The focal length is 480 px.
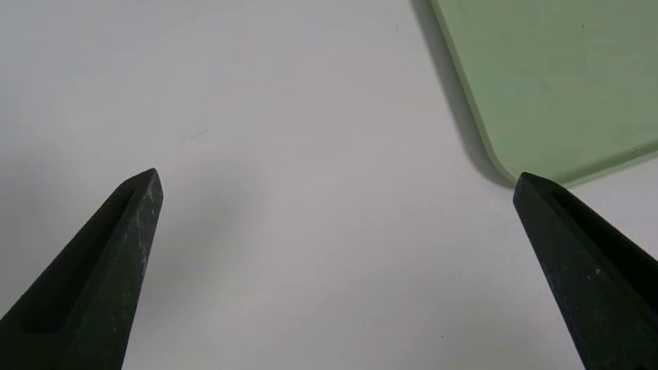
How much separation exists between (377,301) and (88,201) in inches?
6.43

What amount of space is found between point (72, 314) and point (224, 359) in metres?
0.18

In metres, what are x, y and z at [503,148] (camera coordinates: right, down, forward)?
(0.098, -0.020, 0.277)

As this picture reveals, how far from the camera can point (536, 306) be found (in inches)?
10.54

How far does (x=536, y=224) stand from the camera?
0.384 ft

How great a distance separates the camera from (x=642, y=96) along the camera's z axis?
0.29 meters

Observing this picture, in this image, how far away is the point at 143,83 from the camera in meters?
0.26

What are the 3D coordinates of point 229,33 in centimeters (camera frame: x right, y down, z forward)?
(-5.7, -8.5, 26.8)

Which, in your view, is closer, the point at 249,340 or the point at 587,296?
the point at 587,296

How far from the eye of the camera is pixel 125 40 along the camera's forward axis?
260mm

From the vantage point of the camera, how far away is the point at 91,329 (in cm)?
7.7

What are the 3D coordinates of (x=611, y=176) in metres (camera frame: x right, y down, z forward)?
(0.163, -0.004, 0.285)

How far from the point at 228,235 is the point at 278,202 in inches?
1.25

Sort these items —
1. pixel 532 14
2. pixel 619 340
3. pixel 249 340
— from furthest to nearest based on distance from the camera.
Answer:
pixel 532 14 → pixel 249 340 → pixel 619 340

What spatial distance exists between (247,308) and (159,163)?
91mm

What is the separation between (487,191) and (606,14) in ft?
0.44

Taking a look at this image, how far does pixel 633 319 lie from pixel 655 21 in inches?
11.37

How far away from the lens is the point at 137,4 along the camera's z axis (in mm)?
264

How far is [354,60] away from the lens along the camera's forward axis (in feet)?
0.90

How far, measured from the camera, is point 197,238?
0.25m

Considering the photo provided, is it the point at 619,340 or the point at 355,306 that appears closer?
the point at 619,340

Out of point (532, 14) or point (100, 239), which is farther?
point (532, 14)

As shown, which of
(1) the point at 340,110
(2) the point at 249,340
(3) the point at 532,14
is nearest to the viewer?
(2) the point at 249,340
